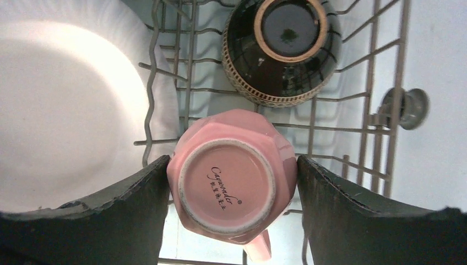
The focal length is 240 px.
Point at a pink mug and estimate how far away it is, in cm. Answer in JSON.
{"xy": [228, 183], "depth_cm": 11.4}
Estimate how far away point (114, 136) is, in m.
0.186
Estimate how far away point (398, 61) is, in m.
0.149
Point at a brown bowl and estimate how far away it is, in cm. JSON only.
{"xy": [281, 66], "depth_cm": 18.0}
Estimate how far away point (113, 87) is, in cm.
17.9
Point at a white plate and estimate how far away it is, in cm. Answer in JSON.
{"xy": [66, 110], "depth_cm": 15.7}
